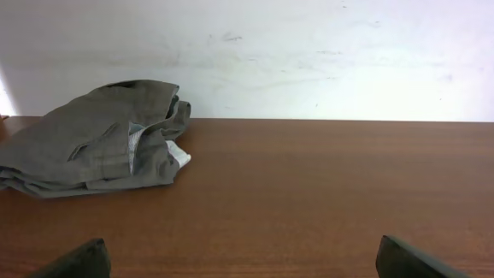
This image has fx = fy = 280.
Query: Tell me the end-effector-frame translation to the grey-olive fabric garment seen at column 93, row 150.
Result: 21.8 cm to the left, 9.7 cm down and 28.6 cm forward
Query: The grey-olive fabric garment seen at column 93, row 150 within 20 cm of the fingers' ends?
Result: no
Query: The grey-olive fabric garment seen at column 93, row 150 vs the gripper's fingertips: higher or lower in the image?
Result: higher
